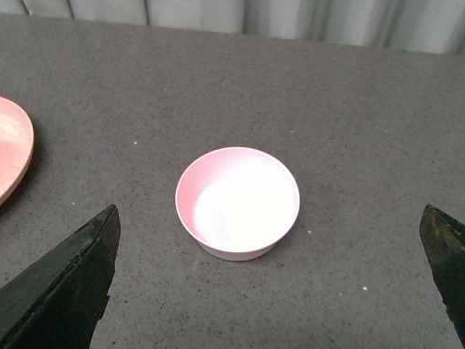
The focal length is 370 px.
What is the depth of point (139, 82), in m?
0.556
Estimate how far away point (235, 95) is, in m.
0.536
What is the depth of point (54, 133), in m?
0.476
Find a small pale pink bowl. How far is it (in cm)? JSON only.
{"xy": [238, 201], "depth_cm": 40.0}
